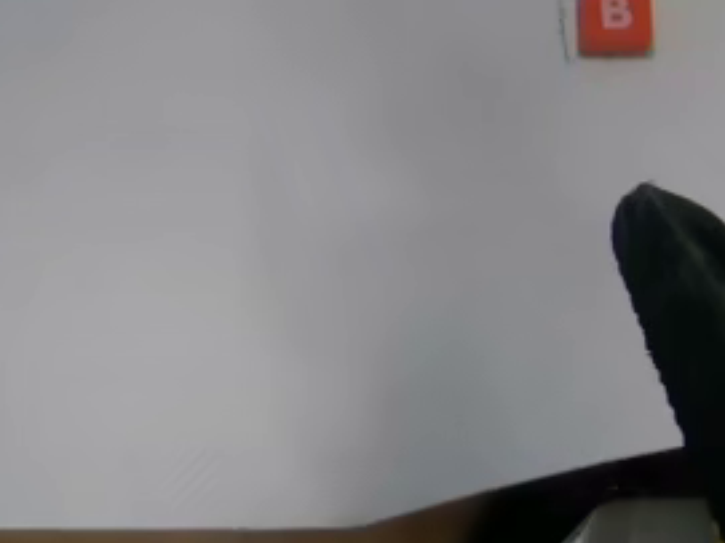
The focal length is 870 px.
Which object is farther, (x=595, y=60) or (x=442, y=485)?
(x=595, y=60)

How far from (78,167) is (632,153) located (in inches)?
10.31

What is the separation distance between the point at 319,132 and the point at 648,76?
0.508 feet

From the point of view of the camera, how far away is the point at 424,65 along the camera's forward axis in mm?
426

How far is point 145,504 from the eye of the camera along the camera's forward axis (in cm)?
38.0

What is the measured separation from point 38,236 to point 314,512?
0.604ft

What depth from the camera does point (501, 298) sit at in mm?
403

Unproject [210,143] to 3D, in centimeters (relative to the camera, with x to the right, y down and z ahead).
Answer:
(-7.5, -6.3, 41.6)

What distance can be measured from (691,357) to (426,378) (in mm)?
284

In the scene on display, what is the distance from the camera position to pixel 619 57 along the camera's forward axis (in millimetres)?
428

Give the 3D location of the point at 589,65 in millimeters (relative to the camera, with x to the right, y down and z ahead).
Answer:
(105, -98, 427)

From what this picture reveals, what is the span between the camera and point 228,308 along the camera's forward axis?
0.40 m

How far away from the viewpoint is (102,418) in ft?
1.27

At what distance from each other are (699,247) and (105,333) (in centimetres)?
32.7

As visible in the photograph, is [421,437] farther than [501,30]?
No

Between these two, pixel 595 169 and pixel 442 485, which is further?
pixel 595 169

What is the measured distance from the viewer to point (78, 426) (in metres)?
0.39

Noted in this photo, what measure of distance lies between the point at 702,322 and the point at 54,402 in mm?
337

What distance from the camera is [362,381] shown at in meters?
0.39

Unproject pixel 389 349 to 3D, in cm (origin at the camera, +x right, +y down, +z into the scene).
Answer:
(1.0, 3.5, 39.7)

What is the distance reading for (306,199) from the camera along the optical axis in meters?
0.41
